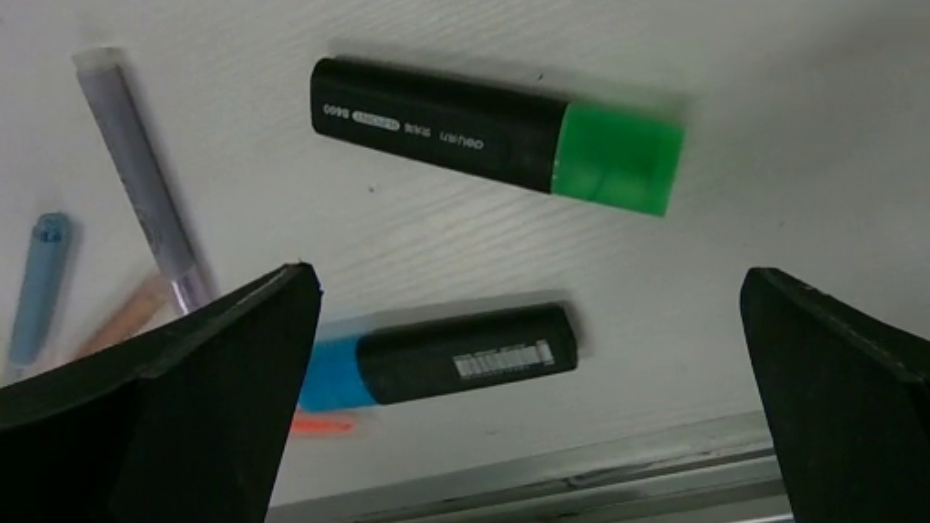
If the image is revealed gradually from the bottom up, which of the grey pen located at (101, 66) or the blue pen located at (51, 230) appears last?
the grey pen
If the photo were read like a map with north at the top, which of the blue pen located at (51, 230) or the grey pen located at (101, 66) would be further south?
the blue pen
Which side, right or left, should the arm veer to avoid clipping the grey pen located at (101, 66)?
right
